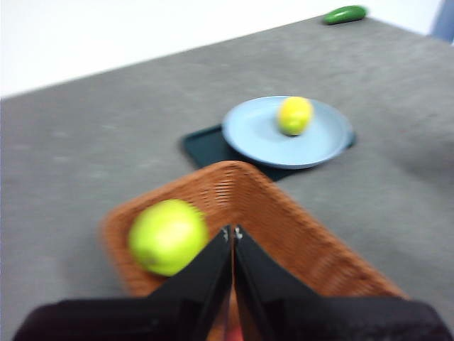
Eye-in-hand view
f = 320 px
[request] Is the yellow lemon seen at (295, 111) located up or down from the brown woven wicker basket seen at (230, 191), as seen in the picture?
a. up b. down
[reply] a
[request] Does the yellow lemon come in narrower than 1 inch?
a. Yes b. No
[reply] b
